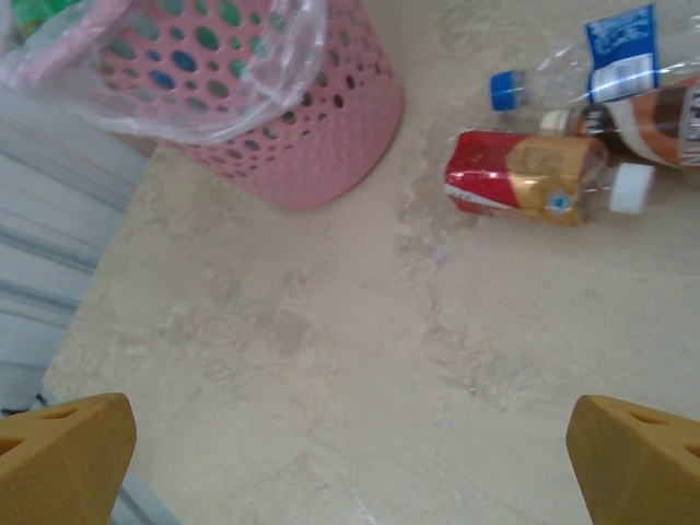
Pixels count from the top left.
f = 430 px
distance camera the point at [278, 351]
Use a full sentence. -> In camera coordinates, the point at [278, 351] has a depth of 0.408 meters.
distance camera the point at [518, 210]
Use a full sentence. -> In camera coordinates, the point at [518, 210] has a depth of 0.293 meters.
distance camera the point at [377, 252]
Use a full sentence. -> In camera coordinates, the point at [377, 252] has a depth of 0.389 meters.
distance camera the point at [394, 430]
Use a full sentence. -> In camera coordinates, the point at [394, 430] has a depth of 0.322 meters.
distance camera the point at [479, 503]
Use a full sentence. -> In camera coordinates, the point at [479, 503] has a depth of 0.275 meters.
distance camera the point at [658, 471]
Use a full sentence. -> In camera coordinates, the point at [658, 471] has a depth of 0.067 meters.
